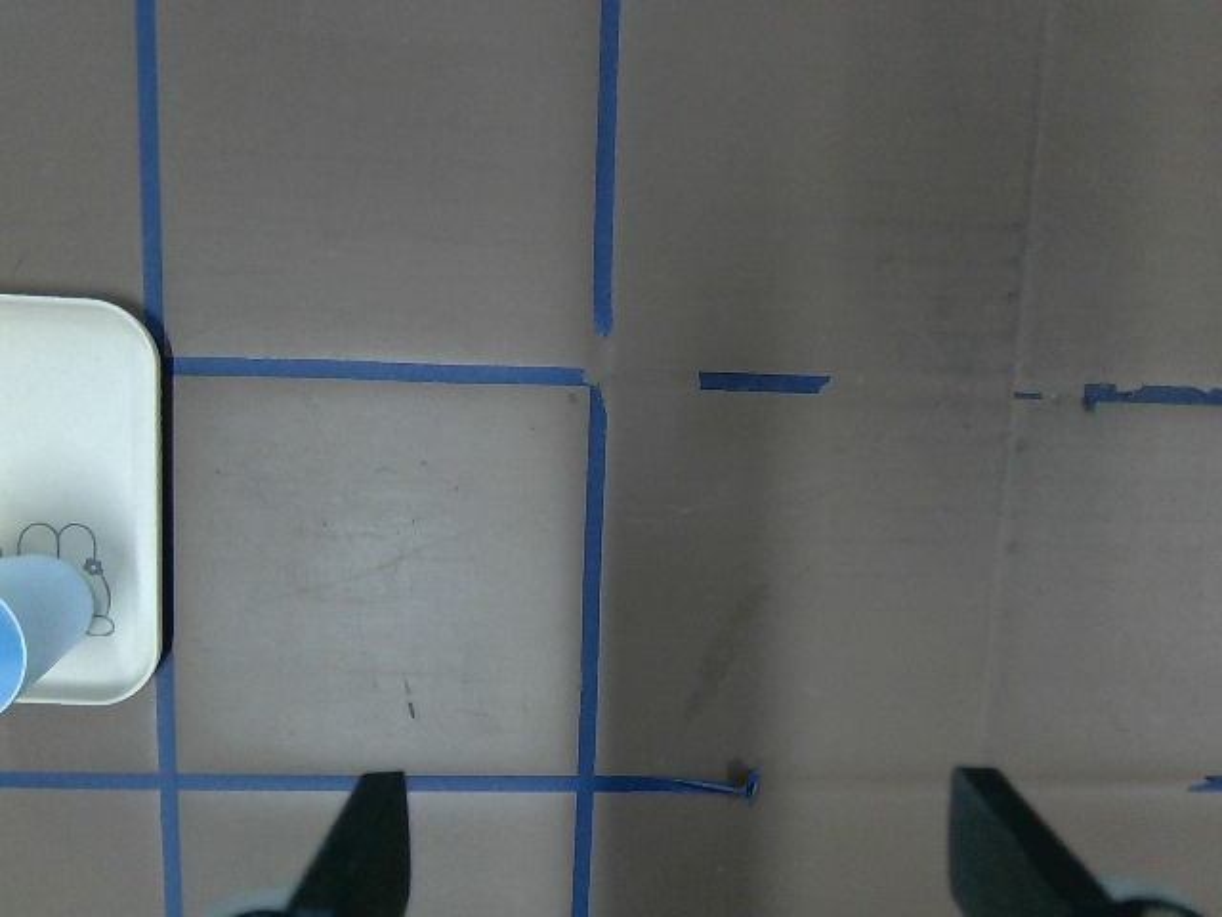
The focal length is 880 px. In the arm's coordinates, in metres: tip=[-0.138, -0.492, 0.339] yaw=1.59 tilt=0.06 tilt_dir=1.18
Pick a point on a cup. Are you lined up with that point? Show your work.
Cup: pixel (44, 591)
Going straight down, the gripper lands at: (606, 487)
Offset right in the image: about -0.285 m
Offset up in the image: about -0.040 m
Image right, in the arm's axes = (cos(yaw), sin(yaw)) = (cos(1.59), sin(1.59)) = (-0.019, 1.000)
Image up, in the arm's axes = (-sin(yaw), cos(yaw)) = (-1.000, -0.019)
Move = offset right * image right + offset up * image up = -0.285 * (-0.019, 1.000) + (-0.040) * (-1.000, -0.019) = (0.045, -0.284) m
Goal = tip + move = (-0.138, -0.492) + (0.045, -0.284) = (-0.093, -0.776) m
Length of the move = sqrt(0.045^2 + (-0.284)^2) = 0.288 m
Lined up (within 0.02 m)? 0.288 >= 0.02, so no
